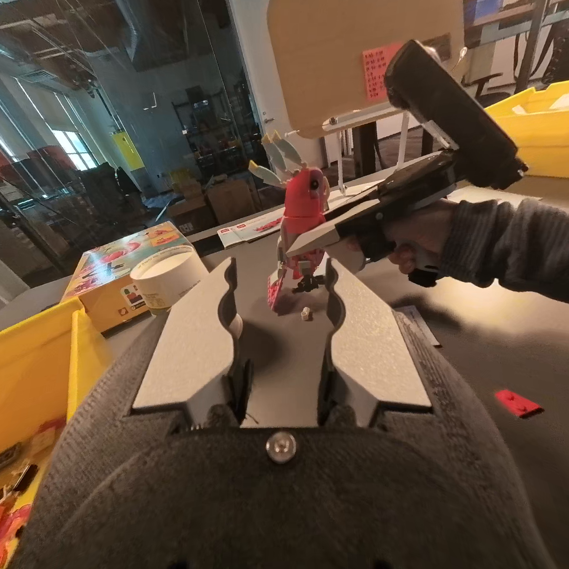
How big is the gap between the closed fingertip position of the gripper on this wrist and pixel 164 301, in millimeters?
134

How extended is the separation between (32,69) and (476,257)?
6734 millimetres

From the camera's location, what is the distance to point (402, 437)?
2.19 inches

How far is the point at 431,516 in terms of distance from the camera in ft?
0.14

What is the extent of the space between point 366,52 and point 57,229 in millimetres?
4265

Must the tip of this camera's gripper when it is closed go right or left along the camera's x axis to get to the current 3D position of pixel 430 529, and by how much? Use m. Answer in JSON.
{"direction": "right", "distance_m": 0.024}

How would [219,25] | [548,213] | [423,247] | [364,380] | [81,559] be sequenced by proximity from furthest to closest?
[219,25]
[423,247]
[548,213]
[364,380]
[81,559]

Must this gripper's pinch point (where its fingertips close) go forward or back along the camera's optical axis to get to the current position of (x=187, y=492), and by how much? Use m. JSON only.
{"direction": "back", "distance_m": 0.108}

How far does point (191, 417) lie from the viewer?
63 millimetres

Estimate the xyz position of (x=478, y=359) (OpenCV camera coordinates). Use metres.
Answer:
(0.156, 0.060, 0.192)

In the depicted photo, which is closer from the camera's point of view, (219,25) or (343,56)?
(343,56)

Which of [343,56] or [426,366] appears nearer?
[426,366]

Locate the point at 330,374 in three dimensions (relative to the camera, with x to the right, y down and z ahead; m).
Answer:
(0.014, 0.028, 0.074)

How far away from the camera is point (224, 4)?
326.9 cm

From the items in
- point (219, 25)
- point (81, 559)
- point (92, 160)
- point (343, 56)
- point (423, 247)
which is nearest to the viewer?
point (81, 559)

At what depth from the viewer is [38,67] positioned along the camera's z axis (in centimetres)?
394.1

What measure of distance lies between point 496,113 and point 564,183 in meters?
0.25

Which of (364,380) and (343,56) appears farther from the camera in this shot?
(343,56)

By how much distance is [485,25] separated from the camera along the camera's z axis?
1575mm

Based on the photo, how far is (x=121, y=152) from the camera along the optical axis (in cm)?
462.3

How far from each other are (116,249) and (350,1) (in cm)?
61.0

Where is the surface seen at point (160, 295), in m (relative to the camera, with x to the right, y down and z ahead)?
(-0.113, 0.010, 0.218)

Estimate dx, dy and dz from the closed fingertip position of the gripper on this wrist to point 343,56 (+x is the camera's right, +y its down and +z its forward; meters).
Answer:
(0.107, -0.399, 0.281)

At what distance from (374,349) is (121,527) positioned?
0.07 meters

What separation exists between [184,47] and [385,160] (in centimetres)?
370.0

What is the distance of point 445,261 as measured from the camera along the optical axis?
0.686ft

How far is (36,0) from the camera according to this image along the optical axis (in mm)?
2968
